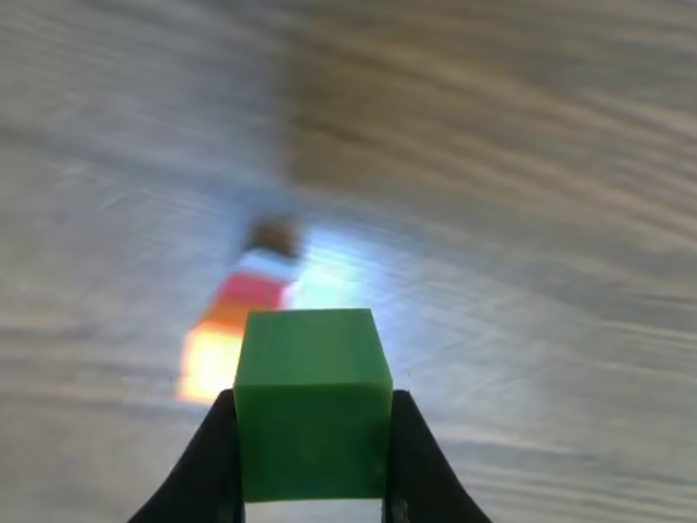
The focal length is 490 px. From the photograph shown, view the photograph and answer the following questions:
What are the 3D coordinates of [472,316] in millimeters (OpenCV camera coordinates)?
(59, 26, 238)

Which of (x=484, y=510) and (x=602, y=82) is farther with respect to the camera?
(x=484, y=510)

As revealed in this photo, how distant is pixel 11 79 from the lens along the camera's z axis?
20.7 cm

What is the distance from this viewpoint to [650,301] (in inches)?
9.35

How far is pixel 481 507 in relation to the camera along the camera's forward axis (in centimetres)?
26.7

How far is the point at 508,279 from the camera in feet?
0.766

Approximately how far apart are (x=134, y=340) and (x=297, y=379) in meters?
0.189

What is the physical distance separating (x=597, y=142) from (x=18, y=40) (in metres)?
0.257

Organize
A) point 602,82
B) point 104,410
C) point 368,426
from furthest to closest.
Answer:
1. point 104,410
2. point 602,82
3. point 368,426

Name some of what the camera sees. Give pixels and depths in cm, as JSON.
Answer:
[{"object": "green cube", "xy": [312, 394], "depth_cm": 8.1}, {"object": "orange cube", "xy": [227, 341], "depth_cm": 16.3}]

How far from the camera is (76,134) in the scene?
21.4 centimetres

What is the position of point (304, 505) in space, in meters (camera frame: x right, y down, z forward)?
(-0.025, 0.136, 0.268)

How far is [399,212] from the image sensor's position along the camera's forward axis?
22.5 cm

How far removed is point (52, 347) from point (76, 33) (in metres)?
0.154

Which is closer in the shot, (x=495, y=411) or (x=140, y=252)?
(x=140, y=252)

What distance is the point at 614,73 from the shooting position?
0.213 metres

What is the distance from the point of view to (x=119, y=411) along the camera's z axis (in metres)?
0.252

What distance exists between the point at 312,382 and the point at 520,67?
18.3cm
